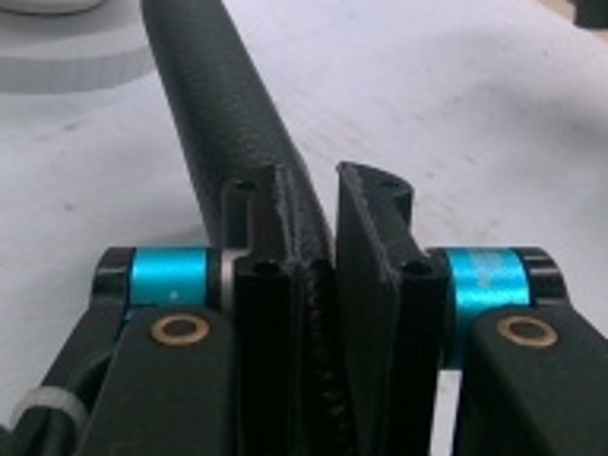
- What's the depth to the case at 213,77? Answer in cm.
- 17.7 cm from the camera.
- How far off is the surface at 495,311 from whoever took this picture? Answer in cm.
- I'd say 8.1 cm.
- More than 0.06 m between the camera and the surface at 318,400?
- yes
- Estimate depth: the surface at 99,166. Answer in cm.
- The depth is 23.2 cm.
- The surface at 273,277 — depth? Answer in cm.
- Looks like 8.4 cm.
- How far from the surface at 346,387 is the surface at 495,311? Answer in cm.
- 3.1 cm
